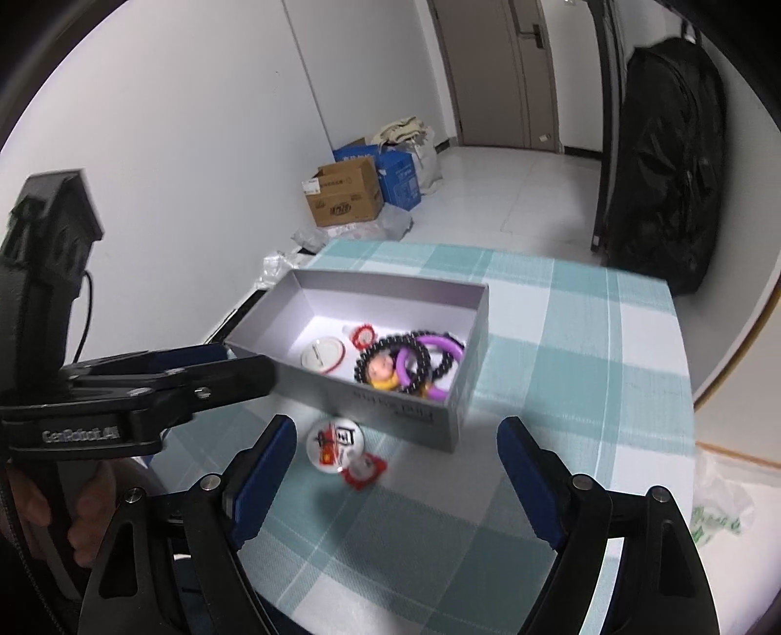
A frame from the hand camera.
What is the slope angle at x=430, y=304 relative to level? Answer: 85 deg.
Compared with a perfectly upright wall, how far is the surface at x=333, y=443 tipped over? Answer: 84 deg.
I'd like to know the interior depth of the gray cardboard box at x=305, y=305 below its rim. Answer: 59 millimeters.
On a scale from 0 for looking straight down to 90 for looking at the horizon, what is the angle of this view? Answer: 48 deg.
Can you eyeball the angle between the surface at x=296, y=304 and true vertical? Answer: 0 deg.
